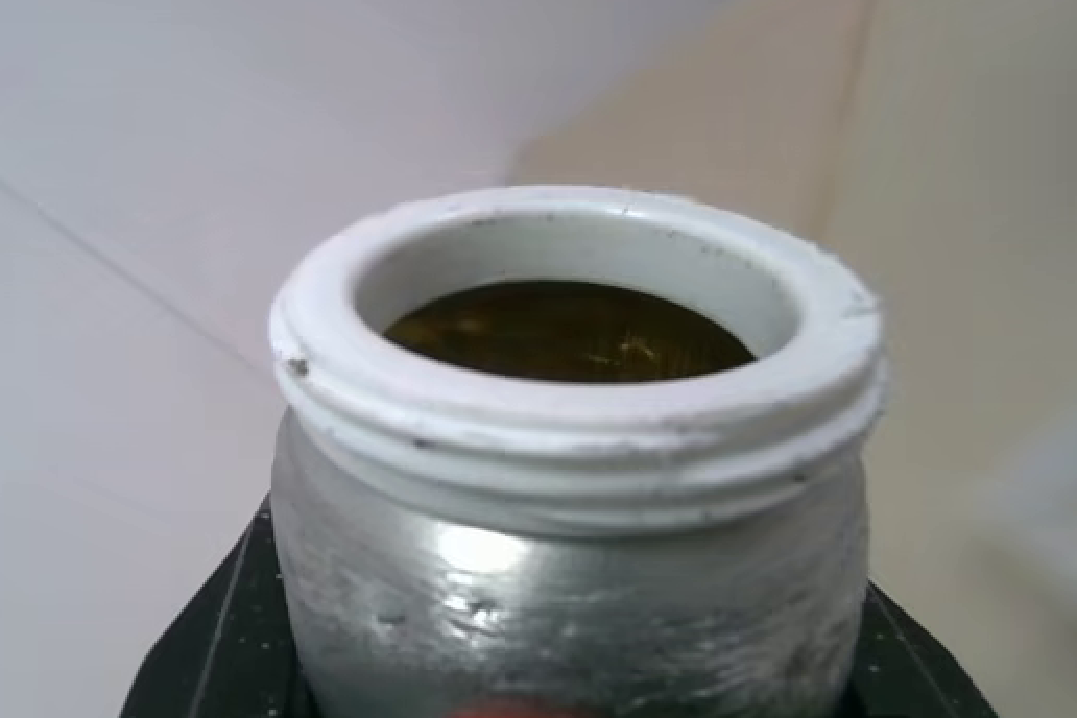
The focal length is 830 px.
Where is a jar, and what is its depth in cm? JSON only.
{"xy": [627, 560], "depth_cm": 5.4}
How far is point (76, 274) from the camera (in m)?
0.599
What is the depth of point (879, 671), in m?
0.065
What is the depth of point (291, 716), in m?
0.061
